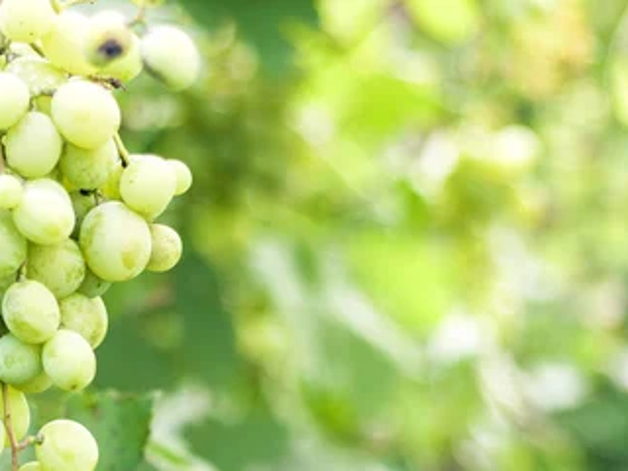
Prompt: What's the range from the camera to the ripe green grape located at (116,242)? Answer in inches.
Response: 19.4 inches

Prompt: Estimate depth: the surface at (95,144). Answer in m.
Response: 0.487 meters

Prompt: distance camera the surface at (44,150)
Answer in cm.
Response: 48.6 centimeters

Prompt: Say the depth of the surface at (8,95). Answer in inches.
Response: 19.0 inches

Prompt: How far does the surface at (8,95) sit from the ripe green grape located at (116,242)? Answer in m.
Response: 0.045 meters

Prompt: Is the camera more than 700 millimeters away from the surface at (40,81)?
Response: No

